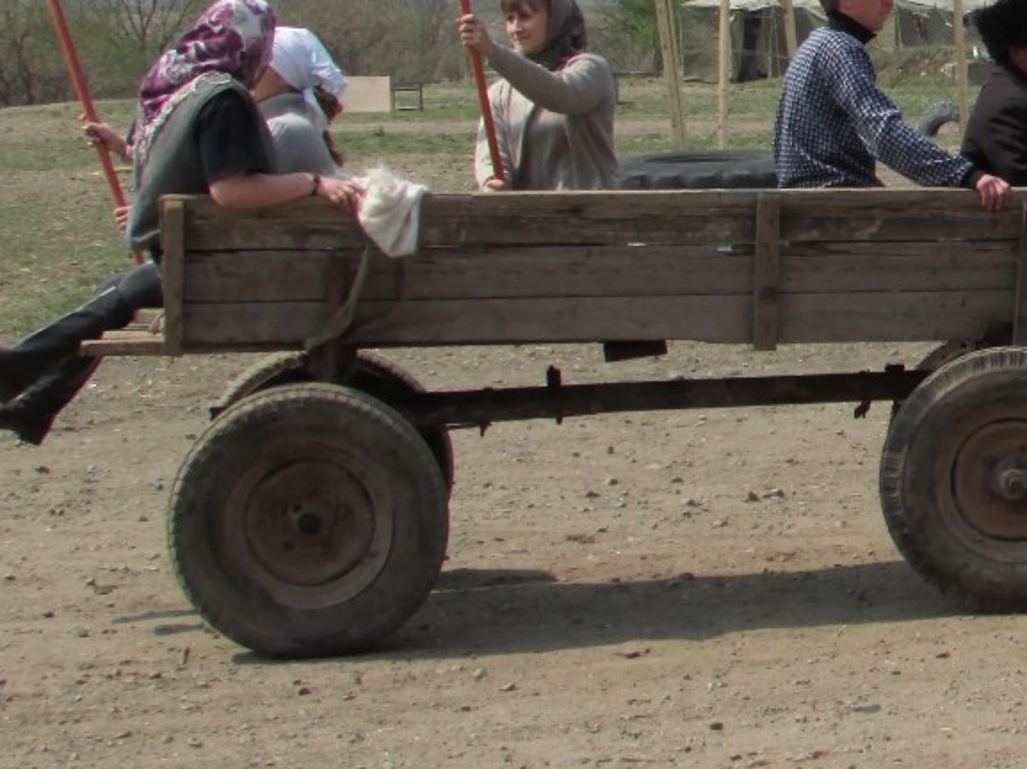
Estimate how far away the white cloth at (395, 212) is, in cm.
509.0
